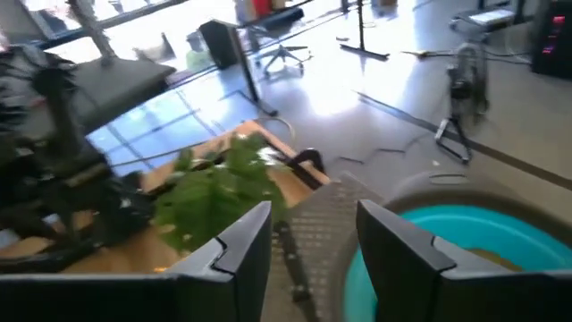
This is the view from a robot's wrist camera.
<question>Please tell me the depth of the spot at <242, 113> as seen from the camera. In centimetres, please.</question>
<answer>Approx. 264 cm.</answer>
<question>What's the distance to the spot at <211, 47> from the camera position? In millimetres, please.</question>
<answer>Approx. 3212 mm.</answer>
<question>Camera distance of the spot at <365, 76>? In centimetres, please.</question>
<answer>Approx. 270 cm.</answer>
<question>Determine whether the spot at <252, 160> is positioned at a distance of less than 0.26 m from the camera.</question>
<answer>Nope.</answer>
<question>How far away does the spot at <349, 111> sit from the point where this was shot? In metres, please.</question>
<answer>Approx. 2.34 m.</answer>
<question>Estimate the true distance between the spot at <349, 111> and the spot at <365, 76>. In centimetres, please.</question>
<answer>Approx. 57 cm.</answer>
